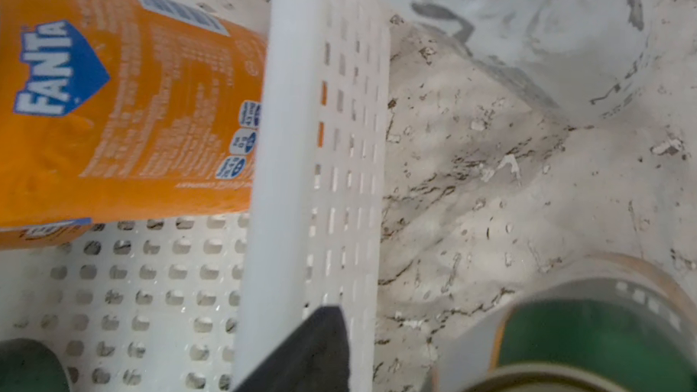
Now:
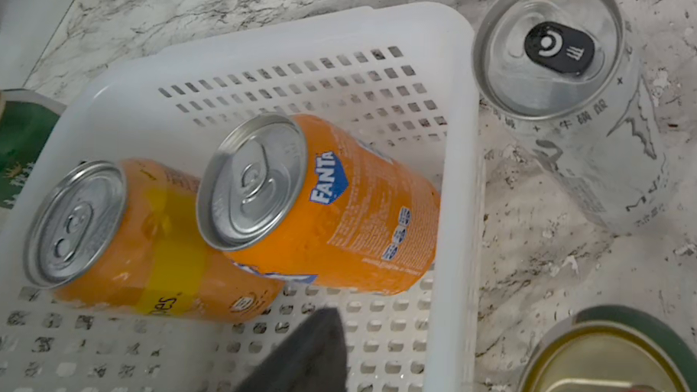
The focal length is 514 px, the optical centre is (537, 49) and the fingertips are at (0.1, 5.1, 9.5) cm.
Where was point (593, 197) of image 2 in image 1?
[538, 91]
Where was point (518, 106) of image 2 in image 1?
out of view
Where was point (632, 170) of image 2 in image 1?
[606, 51]
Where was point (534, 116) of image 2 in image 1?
out of view
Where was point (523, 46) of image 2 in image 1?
out of view
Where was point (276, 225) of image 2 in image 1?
out of view
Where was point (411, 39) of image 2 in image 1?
out of view
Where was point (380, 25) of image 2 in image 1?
out of view
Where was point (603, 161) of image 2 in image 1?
[557, 41]
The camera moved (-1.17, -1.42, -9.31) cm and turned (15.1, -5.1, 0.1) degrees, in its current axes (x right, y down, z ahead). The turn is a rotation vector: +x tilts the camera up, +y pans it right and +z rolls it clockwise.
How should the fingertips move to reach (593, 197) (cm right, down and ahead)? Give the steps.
In image 1: (538, 91)
Lens distortion: small, but non-square pixels can throw off triangulation
Estimated depth ≈ 21.9 cm
Right of the camera ≈ 2.4 cm
Down from the camera ≈ 5.9 cm
From the fingertips = (right, down, depth) − fingertips = (2.4, 5.9, 21.9) − (0.1, 5.1, 9.5) = (2.3, 0.8, 12.4) cm
Would the fingertips close on that exact spot? no
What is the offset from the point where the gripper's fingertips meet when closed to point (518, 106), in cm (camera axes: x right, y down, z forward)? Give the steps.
In image 1: out of view, so can't triangulate
Estimated depth ≈ 16.8 cm
Right of the camera = (x − centre x) × depth / focal length = (518 − 537) × 16.8 / 514 = -0.6 cm
Down from the camera = (y − centre y) × depth / focal length = (106 − 49) × 16.8 / 514 = 1.9 cm
From the fingertips = (right, down, depth) − fingertips = (-0.6, 1.9, 16.8) − (0.1, 5.1, 9.5) = (-0.7, -3.2, 7.3) cm
Would the fingertips close on that exact spot? no
